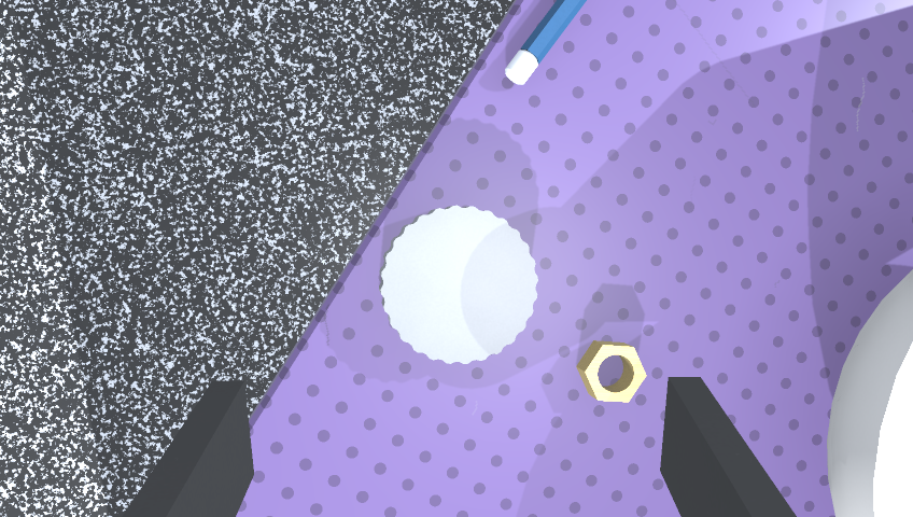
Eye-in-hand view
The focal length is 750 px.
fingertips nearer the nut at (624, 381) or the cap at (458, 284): the cap
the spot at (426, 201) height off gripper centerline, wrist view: up 0.6 in
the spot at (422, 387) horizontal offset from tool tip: left 0.4 in
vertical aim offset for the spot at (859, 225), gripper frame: up 0.1 in
